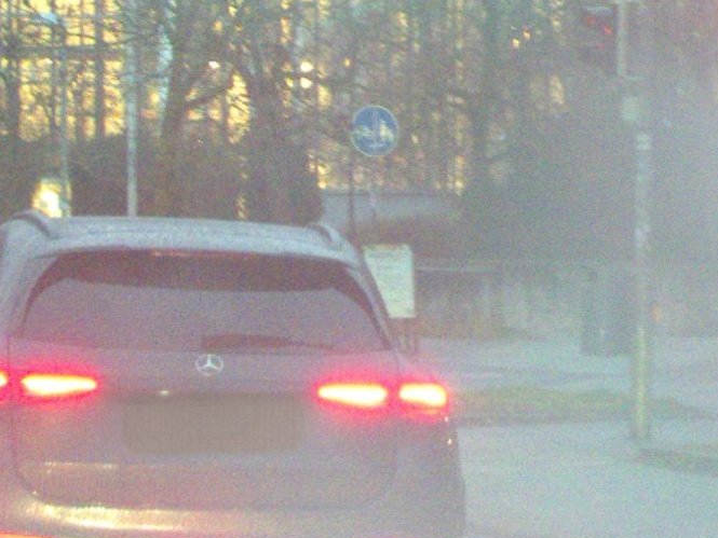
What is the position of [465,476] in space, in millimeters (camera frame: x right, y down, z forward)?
(336, 649, 11658)

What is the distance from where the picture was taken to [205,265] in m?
11.6

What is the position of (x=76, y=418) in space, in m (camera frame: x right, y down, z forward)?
(-0.87, 0.46, 11.50)

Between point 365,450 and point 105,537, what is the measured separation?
86cm

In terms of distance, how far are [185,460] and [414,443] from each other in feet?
2.35

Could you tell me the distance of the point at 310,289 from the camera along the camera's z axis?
38.1 ft

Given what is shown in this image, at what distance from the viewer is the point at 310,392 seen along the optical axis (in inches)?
456

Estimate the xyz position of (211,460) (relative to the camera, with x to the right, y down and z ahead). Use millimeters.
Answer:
(-461, 595, 11535)

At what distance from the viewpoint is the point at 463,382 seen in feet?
38.1

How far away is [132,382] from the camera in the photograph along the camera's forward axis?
11.6 m

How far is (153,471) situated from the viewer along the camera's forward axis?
37.8ft

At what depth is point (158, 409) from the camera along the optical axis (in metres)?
11.4

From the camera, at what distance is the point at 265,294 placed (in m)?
11.6

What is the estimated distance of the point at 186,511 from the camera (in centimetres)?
1155
